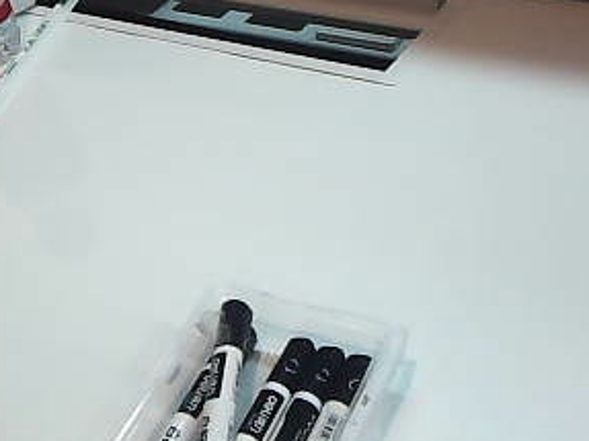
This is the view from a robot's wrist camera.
The spot at pixel column 230, row 56 has a depth from the camera of seventy-three centimetres.
Comparing how far the spot at pixel column 559, row 335 and the spot at pixel column 37, row 183 are from the camera, the nearer is the spot at pixel column 559, row 335.
Comparing the spot at pixel column 183, row 259 and the spot at pixel column 354, row 134, the smaller distance from the camera belongs to the spot at pixel column 183, row 259.
The spot at pixel column 183, row 259 lies at a distance from the spot at pixel column 384, row 228 of about twelve centimetres.
The picture puts the spot at pixel column 384, row 228 at a depth of fifty-six centimetres.
Seen from the camera, the spot at pixel column 401, row 195 lies at a depth of fifty-eight centimetres.
